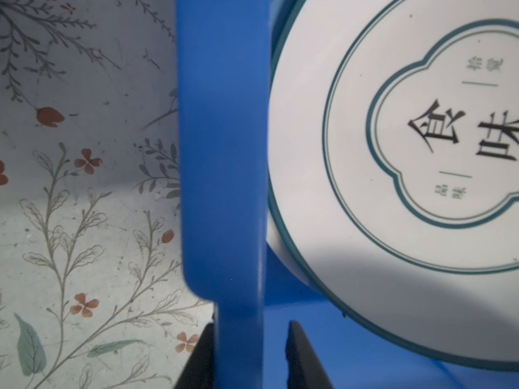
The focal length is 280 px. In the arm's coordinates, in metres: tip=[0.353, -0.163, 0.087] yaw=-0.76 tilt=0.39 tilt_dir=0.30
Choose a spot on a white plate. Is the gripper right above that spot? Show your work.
White plate: at (457, 218)
Going straight down, the gripper lands at: (249, 340)
Error right in the picture ≈ 0.113 m
Error up in the picture ≈ 0.028 m
Picture right, in the arm's axes = (cos(yaw), sin(yaw)) = (cos(-0.76), sin(-0.76)) = (0.725, -0.689)
Picture up, in the arm's axes = (-sin(yaw), cos(yaw)) = (0.689, 0.725)
Move = error right * picture right + error up * picture up = 0.113 * (0.725, -0.689) + 0.028 * (0.689, 0.725) = (0.101, -0.058) m
Goal = tip + move = (0.353, -0.163) + (0.101, -0.058) = (0.454, -0.221) m
Length of the move = sqrt(0.101^2 + (-0.058)^2) = 0.116 m
Lined up (within 0.02 m)? 0.116 >= 0.02, so no
